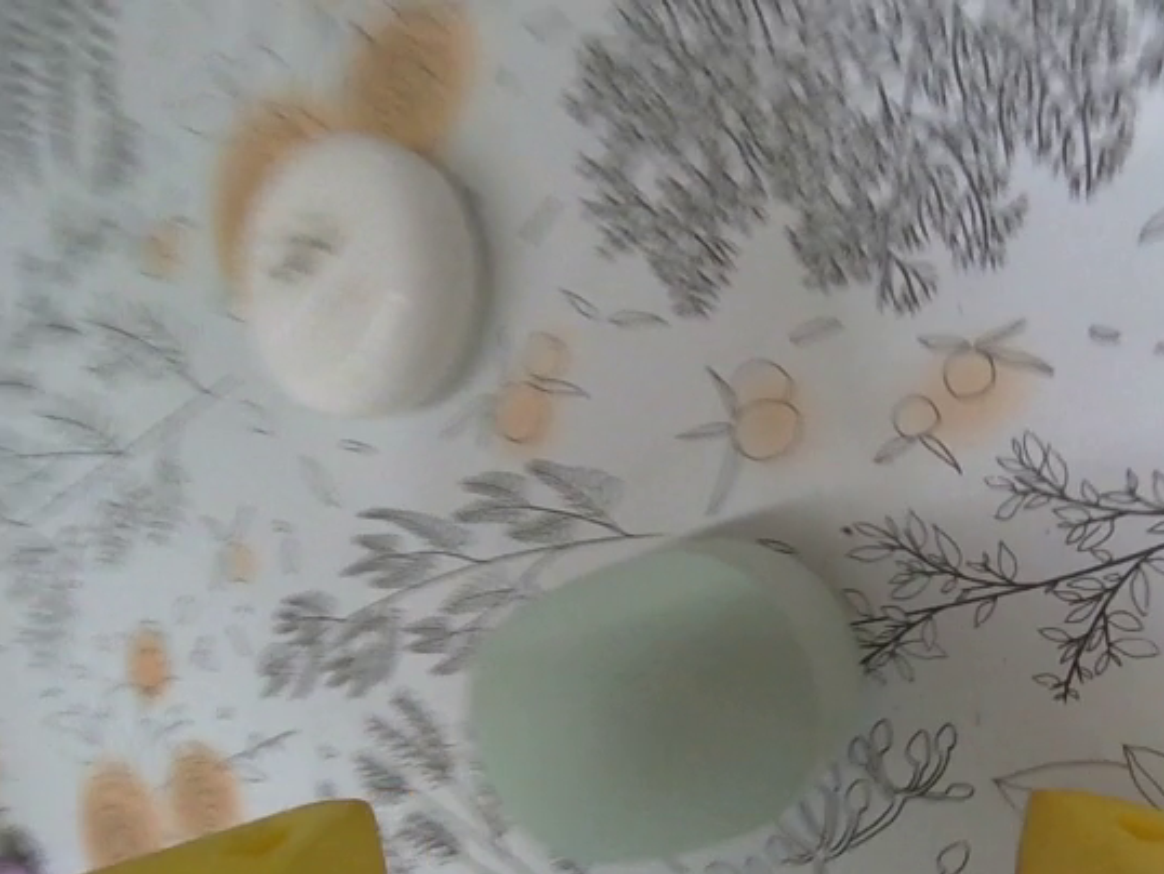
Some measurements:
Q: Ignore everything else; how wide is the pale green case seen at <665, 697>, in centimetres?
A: 4.1 cm.
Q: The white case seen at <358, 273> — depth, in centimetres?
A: 14.0 cm.
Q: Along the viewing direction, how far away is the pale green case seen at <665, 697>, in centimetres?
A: 11.2 cm.
